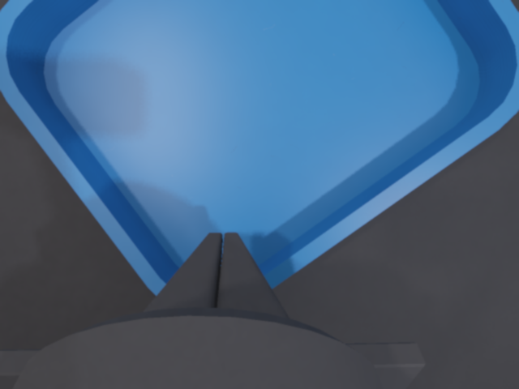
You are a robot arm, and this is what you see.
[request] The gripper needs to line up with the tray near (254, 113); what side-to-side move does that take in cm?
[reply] Just about 1.3cm right.
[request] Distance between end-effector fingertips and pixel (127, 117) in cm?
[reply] Looks like 8.3cm.
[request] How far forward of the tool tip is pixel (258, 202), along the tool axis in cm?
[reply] 3.4cm in the pointing direction.
